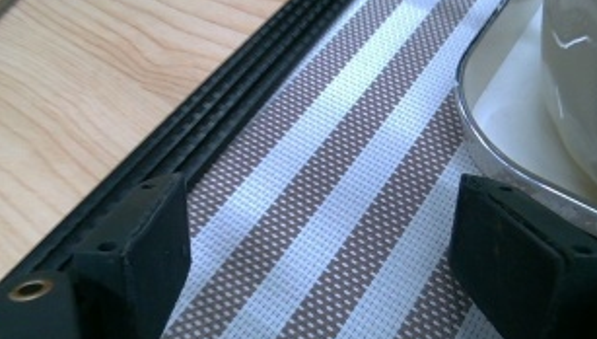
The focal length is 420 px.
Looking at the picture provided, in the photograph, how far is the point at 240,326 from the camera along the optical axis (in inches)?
4.01

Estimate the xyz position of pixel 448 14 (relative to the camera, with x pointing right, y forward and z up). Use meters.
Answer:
(0.055, 0.158, 0.056)

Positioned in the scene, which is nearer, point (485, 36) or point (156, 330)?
point (156, 330)

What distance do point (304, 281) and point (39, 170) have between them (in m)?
0.090

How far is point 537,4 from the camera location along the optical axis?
0.499ft

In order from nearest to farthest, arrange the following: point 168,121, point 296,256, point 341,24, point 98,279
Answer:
point 98,279 < point 296,256 < point 168,121 < point 341,24

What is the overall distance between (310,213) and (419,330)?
0.041 m

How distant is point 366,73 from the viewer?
0.474ft

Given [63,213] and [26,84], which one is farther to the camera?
[26,84]

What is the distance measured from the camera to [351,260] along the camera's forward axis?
0.360ft

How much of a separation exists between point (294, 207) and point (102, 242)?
0.201 feet

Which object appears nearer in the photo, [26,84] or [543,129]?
[543,129]

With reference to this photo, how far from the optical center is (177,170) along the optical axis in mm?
125

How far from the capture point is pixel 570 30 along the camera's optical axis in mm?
84

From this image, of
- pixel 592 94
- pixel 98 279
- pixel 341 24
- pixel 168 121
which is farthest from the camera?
pixel 341 24

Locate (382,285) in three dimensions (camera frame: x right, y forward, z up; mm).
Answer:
(21, 106, -29)

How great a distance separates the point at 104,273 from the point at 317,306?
0.057 m

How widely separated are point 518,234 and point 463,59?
0.203ft

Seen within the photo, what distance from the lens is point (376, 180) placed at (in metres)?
0.122

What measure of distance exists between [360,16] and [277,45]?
34 mm

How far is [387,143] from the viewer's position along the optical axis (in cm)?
12.9

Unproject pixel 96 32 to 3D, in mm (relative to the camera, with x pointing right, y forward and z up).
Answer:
(-78, 162, 53)

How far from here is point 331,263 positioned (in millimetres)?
109
